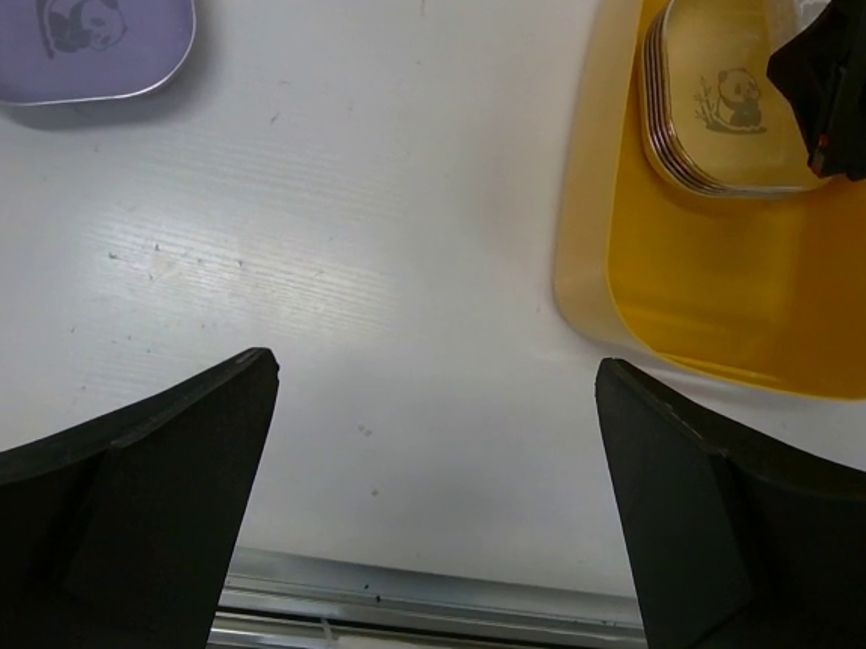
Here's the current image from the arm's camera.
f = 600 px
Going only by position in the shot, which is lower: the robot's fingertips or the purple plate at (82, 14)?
The robot's fingertips are lower in the shot.
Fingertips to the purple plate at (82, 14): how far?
Measured from the fingertips, the purple plate at (82, 14) is 36.9 centimetres away.
